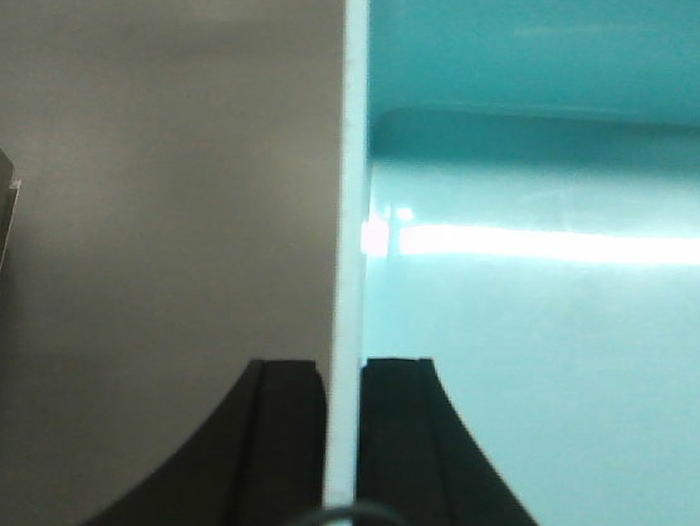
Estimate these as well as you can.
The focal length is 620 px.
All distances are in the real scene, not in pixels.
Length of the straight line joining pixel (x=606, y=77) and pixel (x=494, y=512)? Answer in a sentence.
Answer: Between pixel (x=606, y=77) and pixel (x=494, y=512), the distance is 19.0 cm.
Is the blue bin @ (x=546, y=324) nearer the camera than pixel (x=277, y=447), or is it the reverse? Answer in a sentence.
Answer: Depth-wise, of the blue bin @ (x=546, y=324) and pixel (x=277, y=447), the nearer is pixel (x=277, y=447).
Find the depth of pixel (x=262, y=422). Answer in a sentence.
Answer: The depth of pixel (x=262, y=422) is 9.2 cm.
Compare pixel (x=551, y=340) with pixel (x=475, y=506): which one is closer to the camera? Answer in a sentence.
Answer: Between pixel (x=475, y=506) and pixel (x=551, y=340), the nearer to the camera turns out to be pixel (x=475, y=506).
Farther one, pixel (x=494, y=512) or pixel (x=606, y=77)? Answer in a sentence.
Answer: Out of pixel (x=494, y=512) and pixel (x=606, y=77), the one further from the camera is pixel (x=606, y=77).
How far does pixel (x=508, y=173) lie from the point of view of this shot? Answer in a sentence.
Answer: From where the picture was taken, pixel (x=508, y=173) is about 22.1 cm away.
